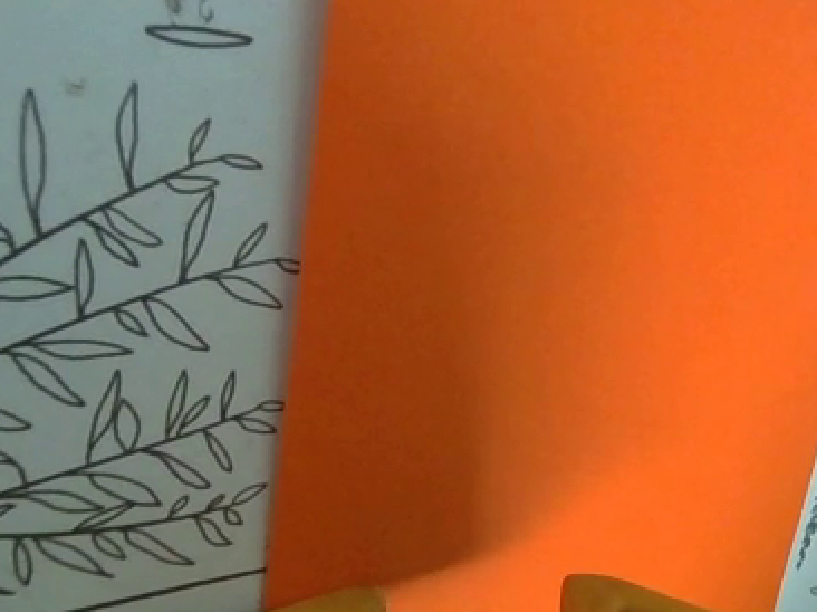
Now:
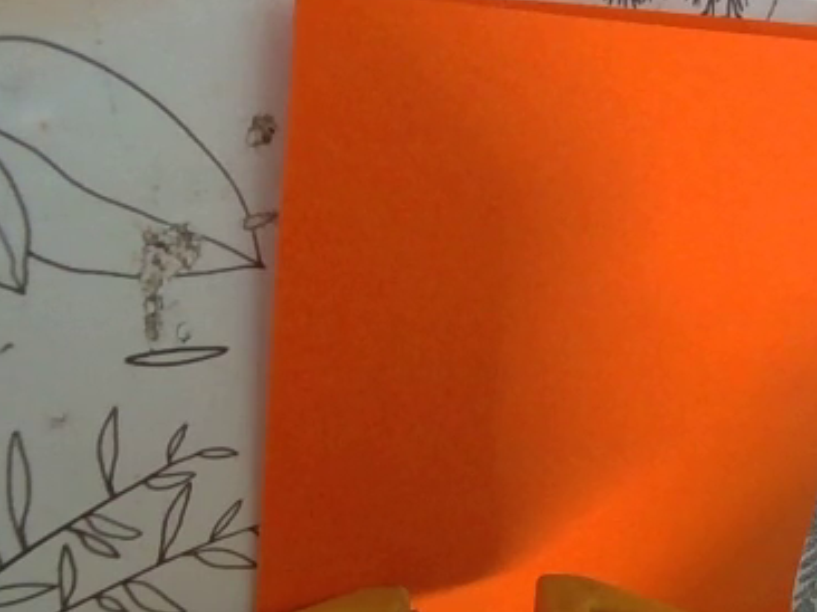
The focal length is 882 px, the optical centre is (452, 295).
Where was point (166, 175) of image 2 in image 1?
out of view
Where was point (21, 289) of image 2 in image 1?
out of view
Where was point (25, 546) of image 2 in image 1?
[39, 231]
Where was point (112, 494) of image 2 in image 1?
[131, 188]
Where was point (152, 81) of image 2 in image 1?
out of view
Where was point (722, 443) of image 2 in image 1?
[751, 258]
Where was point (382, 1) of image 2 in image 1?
out of view
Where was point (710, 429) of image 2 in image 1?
[740, 240]
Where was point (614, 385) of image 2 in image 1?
[645, 164]
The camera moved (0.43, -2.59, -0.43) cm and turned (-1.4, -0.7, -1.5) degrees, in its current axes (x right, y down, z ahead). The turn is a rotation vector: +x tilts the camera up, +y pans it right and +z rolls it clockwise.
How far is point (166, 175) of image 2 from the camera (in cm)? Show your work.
Match in image 1: out of view, so can't triangulate
Depth by eye ≈ 6.4 cm
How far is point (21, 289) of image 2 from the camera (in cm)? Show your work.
Match in image 1: out of view, so can't triangulate
Depth by eye ≈ 6.0 cm
